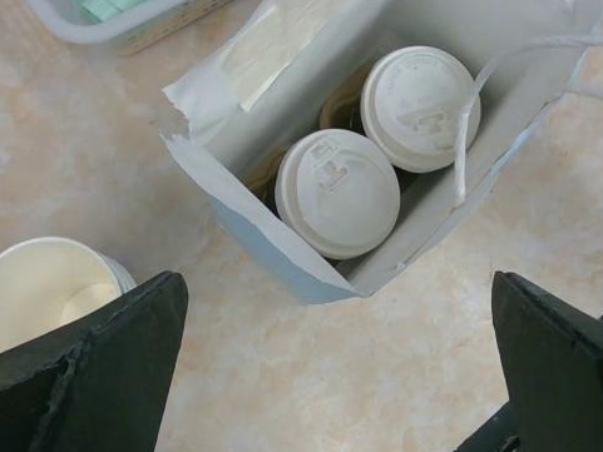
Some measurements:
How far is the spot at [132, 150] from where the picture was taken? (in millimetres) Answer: 503 mm
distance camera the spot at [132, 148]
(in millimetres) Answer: 503 mm
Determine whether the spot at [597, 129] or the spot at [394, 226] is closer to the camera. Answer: the spot at [394, 226]
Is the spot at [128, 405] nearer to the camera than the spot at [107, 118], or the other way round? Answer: the spot at [128, 405]
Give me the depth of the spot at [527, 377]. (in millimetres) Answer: 119 mm
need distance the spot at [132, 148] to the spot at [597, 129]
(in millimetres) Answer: 458 mm
